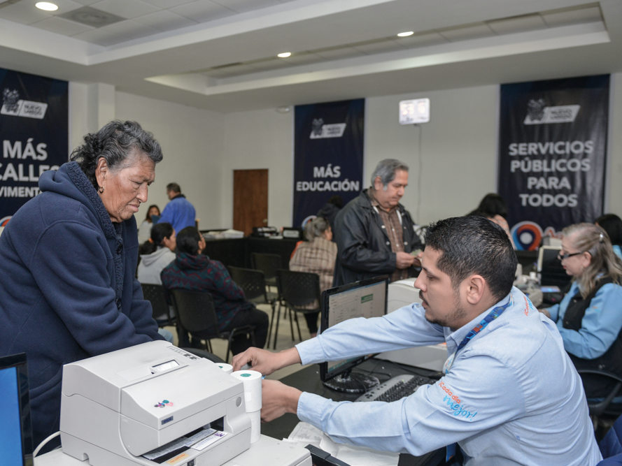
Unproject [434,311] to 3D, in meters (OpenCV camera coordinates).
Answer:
(0.31, 0.20, 1.23)

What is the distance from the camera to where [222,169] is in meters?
9.27

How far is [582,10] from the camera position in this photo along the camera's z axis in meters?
4.74

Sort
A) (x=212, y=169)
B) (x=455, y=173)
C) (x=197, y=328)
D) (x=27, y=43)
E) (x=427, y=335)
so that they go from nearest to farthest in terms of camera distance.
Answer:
(x=427, y=335), (x=197, y=328), (x=27, y=43), (x=455, y=173), (x=212, y=169)

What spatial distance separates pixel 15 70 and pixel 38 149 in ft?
3.21

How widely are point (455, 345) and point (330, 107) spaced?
278 inches

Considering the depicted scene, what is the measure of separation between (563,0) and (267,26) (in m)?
2.41

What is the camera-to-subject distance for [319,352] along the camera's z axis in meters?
1.59

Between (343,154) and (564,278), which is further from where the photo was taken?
(343,154)

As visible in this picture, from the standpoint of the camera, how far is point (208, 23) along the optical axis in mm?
4852

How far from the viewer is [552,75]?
6100mm

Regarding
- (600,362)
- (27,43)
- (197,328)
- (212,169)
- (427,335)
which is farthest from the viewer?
(212,169)

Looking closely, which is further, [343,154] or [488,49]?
[343,154]

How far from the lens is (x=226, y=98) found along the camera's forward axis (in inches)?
306

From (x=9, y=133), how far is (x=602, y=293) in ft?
21.3

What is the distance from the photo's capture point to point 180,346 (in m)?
3.47

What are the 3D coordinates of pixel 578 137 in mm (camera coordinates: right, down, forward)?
(3358, -1193, 6215)

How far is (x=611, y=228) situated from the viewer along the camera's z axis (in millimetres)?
3654

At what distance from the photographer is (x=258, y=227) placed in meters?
8.40

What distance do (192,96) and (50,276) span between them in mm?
6951

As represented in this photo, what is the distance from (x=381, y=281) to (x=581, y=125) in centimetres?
536

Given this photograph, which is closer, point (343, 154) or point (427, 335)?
point (427, 335)

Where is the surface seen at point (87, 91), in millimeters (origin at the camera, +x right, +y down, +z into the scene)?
(-3108, -1968, 6736)
